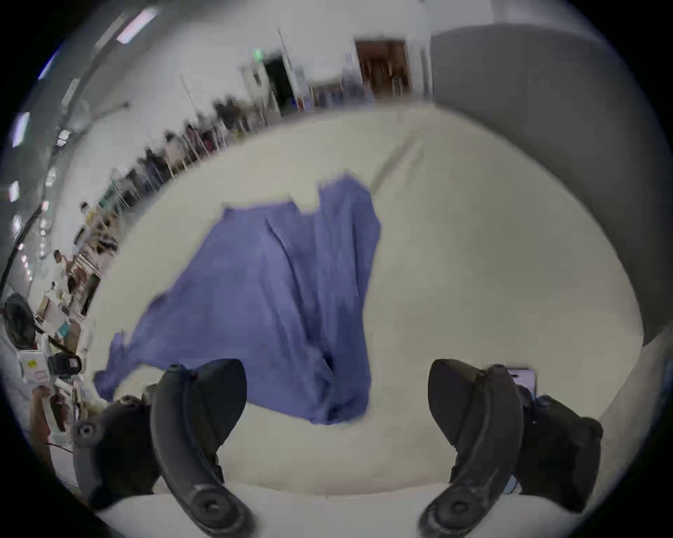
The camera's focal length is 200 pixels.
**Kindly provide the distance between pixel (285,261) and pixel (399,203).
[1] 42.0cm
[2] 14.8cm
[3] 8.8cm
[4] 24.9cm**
4

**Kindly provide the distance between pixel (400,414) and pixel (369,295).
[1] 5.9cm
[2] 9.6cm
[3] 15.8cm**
3

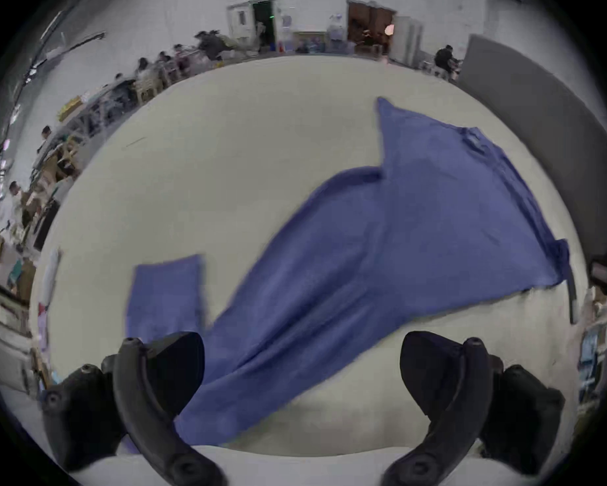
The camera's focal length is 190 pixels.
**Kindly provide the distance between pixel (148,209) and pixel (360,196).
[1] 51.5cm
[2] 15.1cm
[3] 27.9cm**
3

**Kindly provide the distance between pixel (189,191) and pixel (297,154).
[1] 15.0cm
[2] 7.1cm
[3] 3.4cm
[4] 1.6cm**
1

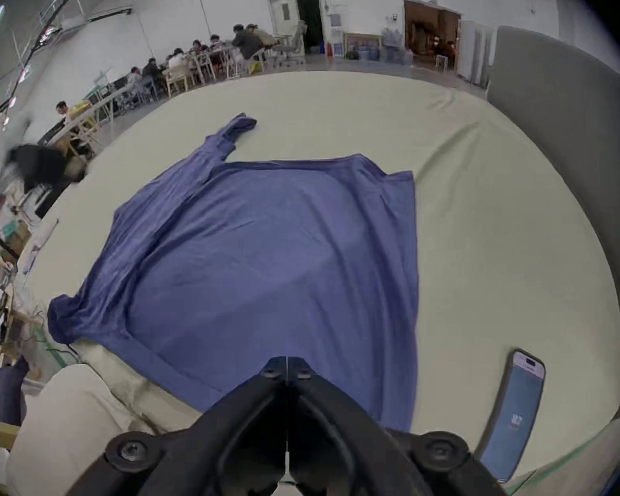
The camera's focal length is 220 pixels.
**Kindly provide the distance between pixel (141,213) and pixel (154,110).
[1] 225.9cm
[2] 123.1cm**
2

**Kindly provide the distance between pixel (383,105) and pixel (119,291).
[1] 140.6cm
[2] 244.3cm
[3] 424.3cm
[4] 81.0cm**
4

